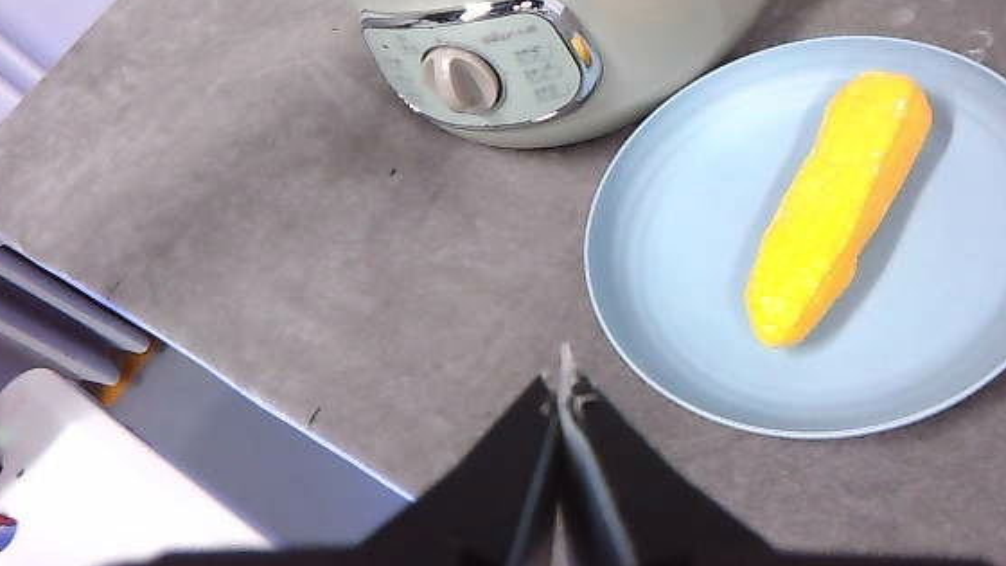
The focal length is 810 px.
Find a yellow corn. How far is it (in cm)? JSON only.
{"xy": [877, 121], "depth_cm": 33.9}
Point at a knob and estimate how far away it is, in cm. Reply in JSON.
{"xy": [458, 76], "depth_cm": 38.3}
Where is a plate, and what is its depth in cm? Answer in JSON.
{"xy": [969, 261], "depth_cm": 32.8}
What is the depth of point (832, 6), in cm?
43.9
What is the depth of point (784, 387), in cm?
32.5
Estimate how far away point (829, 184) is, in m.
0.334
